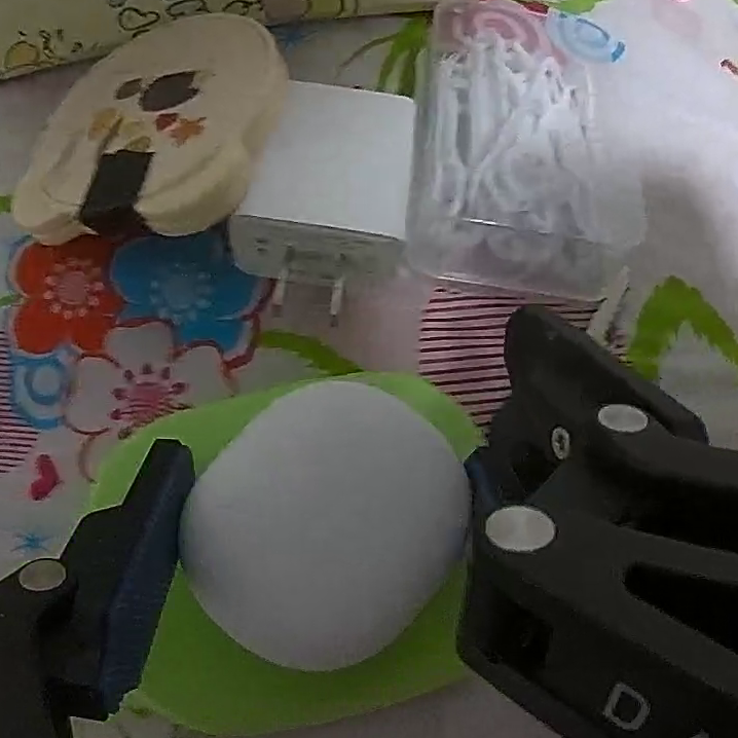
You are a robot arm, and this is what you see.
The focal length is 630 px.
If the cream cartoon-shaped disc got shoved toward the white plug adapter, would it move to the right from the camera's view? Answer in JSON.

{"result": "yes"}

To shift a zoomed-in viewing window from the white plug adapter over to the cream cartoon-shaped disc, would the window move left or right? Answer in JSON.

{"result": "left"}

